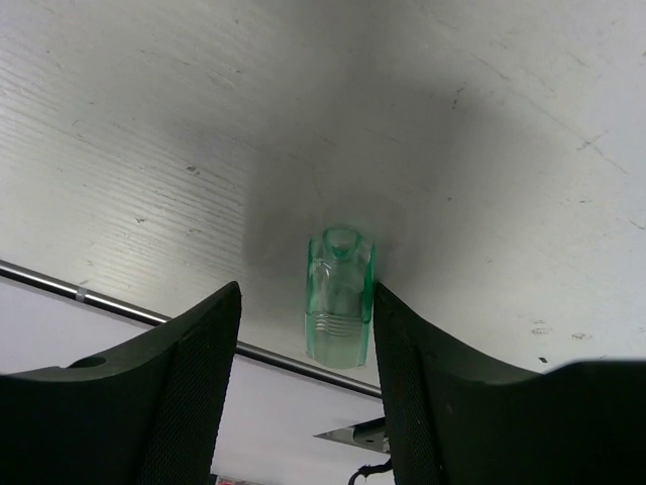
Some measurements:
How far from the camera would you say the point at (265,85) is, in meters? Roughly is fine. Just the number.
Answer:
0.09
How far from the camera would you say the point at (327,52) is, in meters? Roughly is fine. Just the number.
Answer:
0.08
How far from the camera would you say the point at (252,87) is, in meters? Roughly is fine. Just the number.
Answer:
0.09
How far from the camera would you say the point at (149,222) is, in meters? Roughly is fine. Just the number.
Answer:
0.13
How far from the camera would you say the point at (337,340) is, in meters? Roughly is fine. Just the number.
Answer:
0.14
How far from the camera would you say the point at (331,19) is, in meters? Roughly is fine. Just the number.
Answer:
0.07
